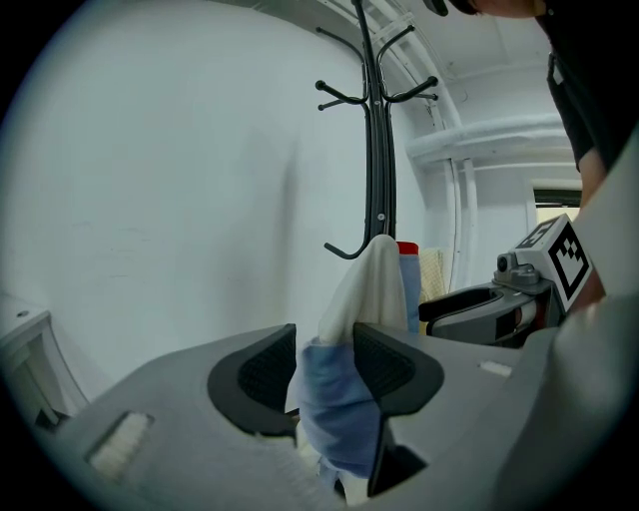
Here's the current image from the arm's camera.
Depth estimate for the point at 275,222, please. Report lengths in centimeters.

56.1

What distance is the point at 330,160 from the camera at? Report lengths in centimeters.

68.5

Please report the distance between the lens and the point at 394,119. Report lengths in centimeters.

103.5

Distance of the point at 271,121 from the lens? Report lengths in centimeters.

49.5

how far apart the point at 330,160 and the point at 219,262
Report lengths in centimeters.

67.7

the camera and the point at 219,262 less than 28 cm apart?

no

